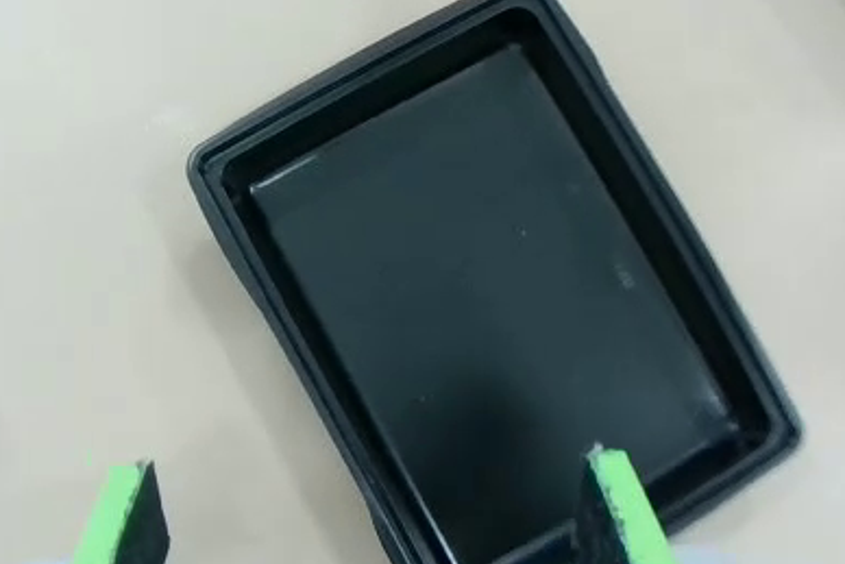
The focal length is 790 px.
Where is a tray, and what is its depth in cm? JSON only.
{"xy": [488, 288], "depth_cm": 27.4}
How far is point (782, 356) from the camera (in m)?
0.263
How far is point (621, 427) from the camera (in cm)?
26.2
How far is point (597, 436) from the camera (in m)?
0.263
